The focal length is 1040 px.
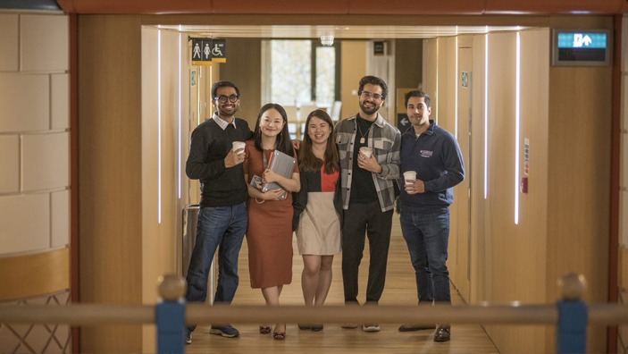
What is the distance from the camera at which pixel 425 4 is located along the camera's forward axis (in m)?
5.53

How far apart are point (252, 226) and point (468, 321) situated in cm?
333

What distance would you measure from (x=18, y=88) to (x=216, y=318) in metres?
2.43

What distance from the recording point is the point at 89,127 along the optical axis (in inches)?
228

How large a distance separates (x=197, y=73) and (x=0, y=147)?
3623mm

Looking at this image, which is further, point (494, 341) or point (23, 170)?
point (494, 341)

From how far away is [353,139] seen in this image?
22.5 feet

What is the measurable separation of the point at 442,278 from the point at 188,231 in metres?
1.78

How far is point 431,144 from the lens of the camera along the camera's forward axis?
6711 mm

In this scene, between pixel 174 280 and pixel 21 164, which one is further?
pixel 21 164

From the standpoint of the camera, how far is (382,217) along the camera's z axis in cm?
688

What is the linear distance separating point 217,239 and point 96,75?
1416mm

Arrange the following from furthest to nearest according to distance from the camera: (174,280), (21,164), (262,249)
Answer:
(262,249) → (21,164) → (174,280)

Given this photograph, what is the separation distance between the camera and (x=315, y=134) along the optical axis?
672 cm

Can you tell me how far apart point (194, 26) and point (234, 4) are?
1.31 ft

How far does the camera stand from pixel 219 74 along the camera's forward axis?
12.8m

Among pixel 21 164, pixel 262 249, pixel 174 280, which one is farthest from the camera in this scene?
pixel 262 249

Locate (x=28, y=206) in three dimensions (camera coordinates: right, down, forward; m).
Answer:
(-1.51, 0.16, 5.50)

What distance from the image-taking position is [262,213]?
21.9 ft

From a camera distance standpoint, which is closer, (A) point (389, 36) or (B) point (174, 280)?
(B) point (174, 280)

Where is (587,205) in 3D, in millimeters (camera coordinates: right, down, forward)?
(1520, 156, 5773)

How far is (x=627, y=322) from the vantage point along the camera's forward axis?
3.50m

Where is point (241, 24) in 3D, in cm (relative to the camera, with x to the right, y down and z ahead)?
(-40, -84, 571)
